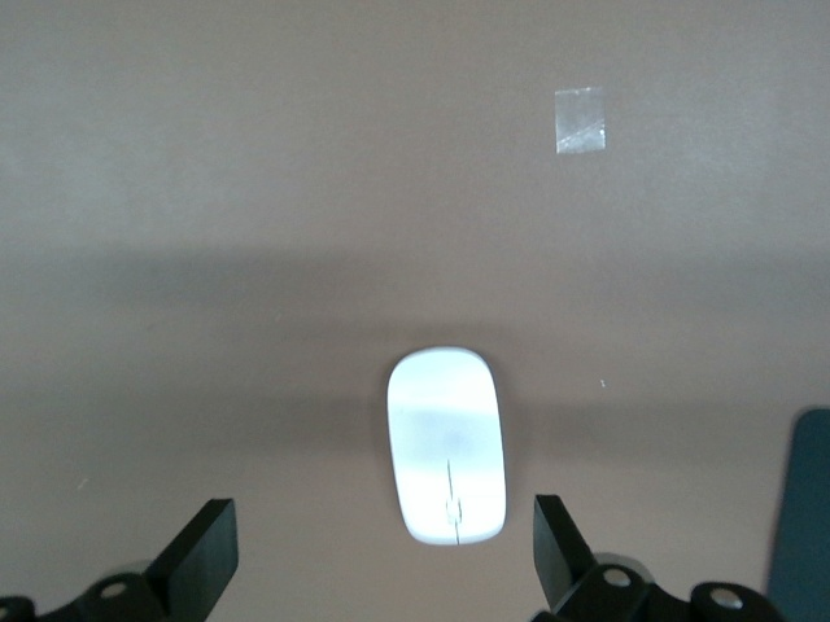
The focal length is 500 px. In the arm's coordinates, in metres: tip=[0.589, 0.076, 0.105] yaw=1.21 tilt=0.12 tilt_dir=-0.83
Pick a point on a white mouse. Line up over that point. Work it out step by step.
White mouse: pixel (445, 428)
Spot straight below the gripper: (410, 393)
Error right in the image ≈ 0.018 m
Error up in the image ≈ -0.018 m
Image right, in the arm's axes = (cos(yaw), sin(yaw)) = (cos(1.21), sin(1.21)) = (0.353, 0.936)
Image up, in the arm's axes = (-sin(yaw), cos(yaw)) = (-0.936, 0.353)
Move = error right * image right + error up * image up = 0.018 * (0.353, 0.936) + (-0.018) * (-0.936, 0.353) = (0.023, 0.010) m
Target = tip + move = (0.589, 0.076) + (0.023, 0.010) = (0.612, 0.086) m
Distance to move = sqrt(0.023^2 + 0.010^2) = 0.025 m
Lined up to begin with (within 0.02 m)? 0.025 >= 0.02, so no
